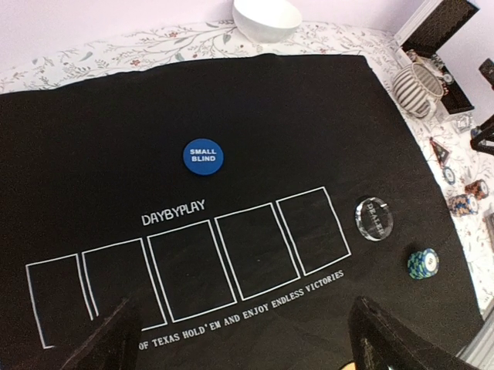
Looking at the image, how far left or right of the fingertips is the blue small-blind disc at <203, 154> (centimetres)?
left 5 cm

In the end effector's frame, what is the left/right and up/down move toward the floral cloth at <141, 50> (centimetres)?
left 17 cm, then up 12 cm

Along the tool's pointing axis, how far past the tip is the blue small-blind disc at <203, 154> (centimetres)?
around 24 cm

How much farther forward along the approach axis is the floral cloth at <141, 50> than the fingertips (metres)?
around 0.36 m

